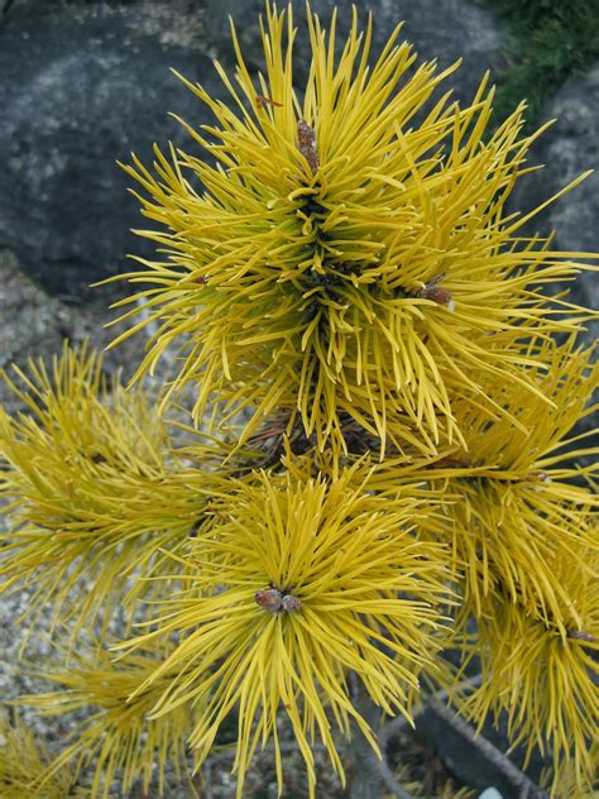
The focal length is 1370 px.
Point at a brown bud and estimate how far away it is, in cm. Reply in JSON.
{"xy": [307, 144], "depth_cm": 38.3}
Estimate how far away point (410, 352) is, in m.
0.390
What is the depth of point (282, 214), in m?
0.392
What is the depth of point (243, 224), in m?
0.398
